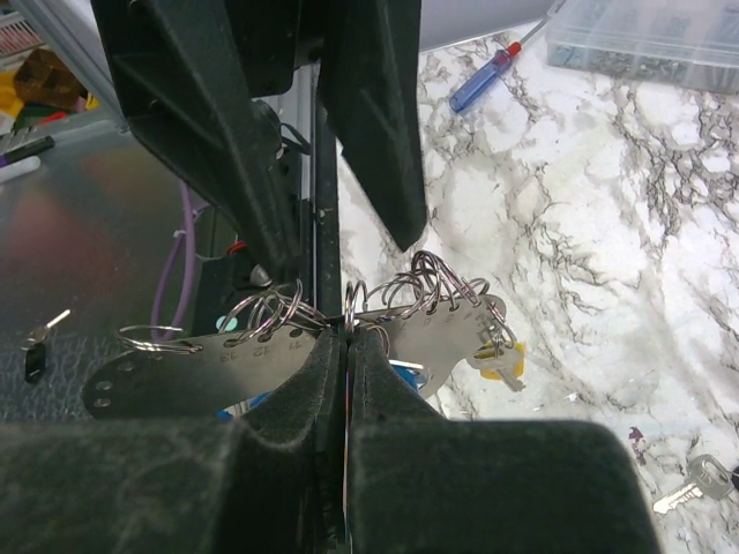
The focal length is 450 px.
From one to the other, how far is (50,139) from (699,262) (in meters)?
0.89

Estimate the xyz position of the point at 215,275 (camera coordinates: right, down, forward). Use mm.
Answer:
(-170, -5, 486)

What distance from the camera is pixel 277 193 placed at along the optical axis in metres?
0.12

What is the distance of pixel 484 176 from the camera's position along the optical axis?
0.47 metres

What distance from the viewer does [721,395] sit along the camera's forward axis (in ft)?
1.02

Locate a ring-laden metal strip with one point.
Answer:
[445,331]

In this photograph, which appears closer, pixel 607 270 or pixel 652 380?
pixel 652 380

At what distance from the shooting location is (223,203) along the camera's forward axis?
133mm

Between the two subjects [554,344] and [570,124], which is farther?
[570,124]

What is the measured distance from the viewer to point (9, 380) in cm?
48.3

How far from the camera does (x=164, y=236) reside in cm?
54.1

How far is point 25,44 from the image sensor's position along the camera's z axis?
6.225 feet

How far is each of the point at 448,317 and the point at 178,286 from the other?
0.40m

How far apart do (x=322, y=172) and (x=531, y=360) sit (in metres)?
0.32

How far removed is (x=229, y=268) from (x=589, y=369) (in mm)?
359

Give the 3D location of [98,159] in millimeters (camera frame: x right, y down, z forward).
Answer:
(-410, -180, 670)

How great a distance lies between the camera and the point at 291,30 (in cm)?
15.3

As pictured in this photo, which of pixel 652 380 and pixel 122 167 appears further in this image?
pixel 122 167
